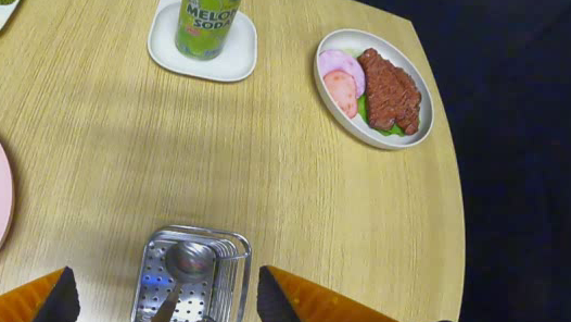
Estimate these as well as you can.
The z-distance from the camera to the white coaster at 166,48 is 390 millimeters.
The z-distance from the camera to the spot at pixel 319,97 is 453 millimeters.
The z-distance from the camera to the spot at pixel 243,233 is 341 millimeters.
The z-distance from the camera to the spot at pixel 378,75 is 473 millimeters.
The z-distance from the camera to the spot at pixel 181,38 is 373 millimeters.
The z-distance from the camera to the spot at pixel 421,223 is 437 millimeters.
